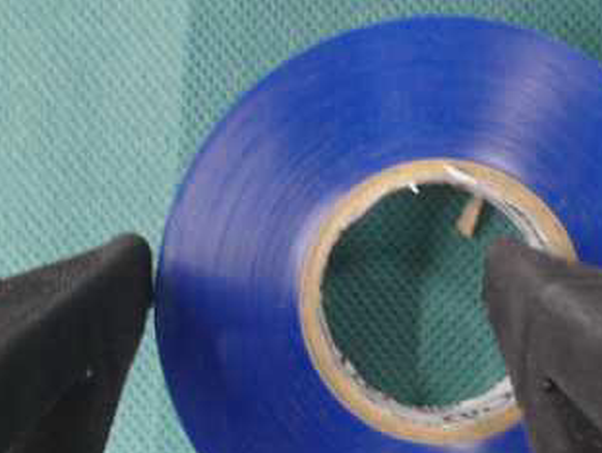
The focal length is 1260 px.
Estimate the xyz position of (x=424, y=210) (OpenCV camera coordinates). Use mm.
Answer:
(18, -2, 182)

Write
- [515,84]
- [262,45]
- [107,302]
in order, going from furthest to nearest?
[262,45] → [515,84] → [107,302]

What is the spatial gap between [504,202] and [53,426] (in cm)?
6.7

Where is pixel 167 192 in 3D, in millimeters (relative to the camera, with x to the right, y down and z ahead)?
(-19, -5, 184)

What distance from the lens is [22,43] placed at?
18.6cm

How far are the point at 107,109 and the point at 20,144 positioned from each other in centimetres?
1.4

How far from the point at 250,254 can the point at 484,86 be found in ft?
0.123

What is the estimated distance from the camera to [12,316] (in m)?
0.118

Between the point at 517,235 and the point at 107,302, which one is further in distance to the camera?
the point at 517,235

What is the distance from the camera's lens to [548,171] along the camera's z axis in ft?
0.534

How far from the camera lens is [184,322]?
0.164 m

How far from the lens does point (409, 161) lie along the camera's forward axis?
0.164 metres

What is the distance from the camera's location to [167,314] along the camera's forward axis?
0.164m

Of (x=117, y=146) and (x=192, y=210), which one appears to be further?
(x=117, y=146)

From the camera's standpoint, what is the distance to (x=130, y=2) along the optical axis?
185mm

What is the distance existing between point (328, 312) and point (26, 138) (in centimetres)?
5.1

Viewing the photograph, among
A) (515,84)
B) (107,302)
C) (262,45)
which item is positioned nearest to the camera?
(107,302)

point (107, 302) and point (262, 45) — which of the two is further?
point (262, 45)

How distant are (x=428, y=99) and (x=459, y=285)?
0.103 feet

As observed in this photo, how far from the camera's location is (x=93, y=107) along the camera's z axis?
7.28 inches

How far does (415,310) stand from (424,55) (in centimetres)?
3.9

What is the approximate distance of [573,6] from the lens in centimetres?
18.2

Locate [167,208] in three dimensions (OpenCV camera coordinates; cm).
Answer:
(-1.9, -0.3, 18.4)
